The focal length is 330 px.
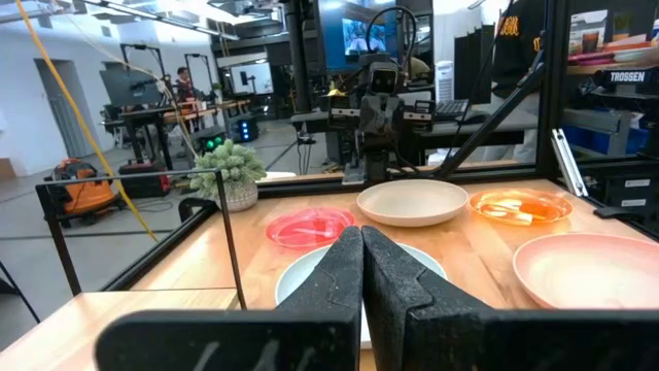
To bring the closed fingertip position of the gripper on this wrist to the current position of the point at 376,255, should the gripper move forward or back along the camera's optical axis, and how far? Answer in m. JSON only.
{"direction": "back", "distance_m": 0.025}

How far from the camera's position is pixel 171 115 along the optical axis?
406.4 centimetres

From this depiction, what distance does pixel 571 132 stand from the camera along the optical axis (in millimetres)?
2621

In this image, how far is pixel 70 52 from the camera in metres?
4.379

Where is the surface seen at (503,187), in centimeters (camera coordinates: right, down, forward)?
(35.4, -0.4, 68.7)

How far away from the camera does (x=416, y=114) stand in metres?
0.582

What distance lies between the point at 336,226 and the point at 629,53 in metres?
2.341

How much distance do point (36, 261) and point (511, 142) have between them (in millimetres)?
3231

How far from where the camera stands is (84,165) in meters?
3.450

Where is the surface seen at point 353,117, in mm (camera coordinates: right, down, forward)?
(39, -126, 596)

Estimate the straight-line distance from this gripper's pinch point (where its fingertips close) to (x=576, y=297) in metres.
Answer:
0.350

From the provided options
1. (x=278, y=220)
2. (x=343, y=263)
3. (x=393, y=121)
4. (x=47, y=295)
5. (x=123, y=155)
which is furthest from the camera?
(x=123, y=155)

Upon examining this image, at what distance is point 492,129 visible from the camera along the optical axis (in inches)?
27.67

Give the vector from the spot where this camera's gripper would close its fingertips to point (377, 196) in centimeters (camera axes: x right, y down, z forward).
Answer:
(7.9, -0.4, 54.3)

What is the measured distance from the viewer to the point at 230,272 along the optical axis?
475mm

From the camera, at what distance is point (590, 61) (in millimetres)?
2120

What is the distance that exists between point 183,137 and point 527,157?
13.673ft

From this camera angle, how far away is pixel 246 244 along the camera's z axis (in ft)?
1.826

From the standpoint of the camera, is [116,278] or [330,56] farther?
[330,56]

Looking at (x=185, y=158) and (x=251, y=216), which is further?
(x=185, y=158)

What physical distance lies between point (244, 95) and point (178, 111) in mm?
1007

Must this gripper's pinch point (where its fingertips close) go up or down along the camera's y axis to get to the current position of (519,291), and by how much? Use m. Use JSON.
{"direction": "down", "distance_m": 0.094}

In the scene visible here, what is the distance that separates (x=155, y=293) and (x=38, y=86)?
19.192 ft

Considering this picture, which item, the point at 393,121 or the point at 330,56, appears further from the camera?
the point at 330,56

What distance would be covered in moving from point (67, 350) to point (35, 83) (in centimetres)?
587.2

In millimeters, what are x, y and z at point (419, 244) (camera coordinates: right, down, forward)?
(130, 83, 493)

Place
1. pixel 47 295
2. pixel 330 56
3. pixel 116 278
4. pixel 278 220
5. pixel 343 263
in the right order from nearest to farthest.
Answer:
pixel 343 263
pixel 116 278
pixel 278 220
pixel 330 56
pixel 47 295
